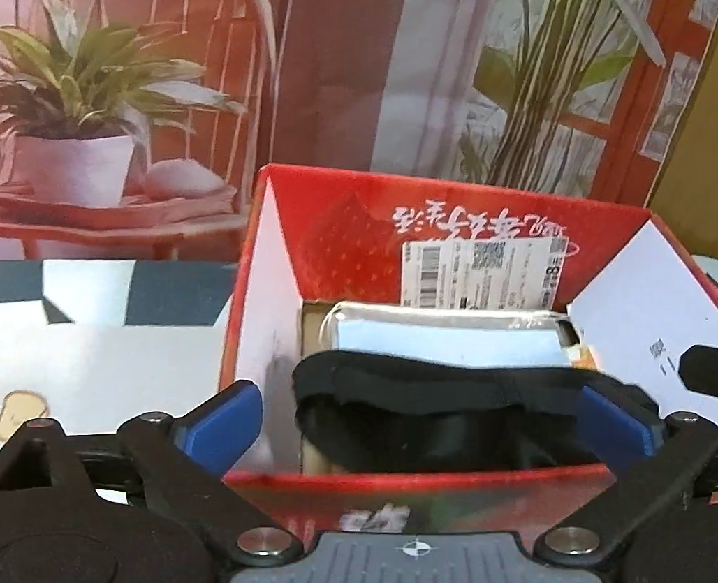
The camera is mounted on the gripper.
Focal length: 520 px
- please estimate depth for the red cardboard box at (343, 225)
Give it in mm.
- roughly 365 millimeters
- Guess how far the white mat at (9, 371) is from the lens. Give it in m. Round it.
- roughly 0.33 meters
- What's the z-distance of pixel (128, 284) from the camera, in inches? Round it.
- roughly 17 inches
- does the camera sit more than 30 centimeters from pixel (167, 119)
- yep
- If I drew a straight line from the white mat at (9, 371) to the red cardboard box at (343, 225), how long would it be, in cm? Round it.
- roughly 28 centimeters
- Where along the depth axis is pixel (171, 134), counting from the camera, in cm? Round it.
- roughly 50 centimeters
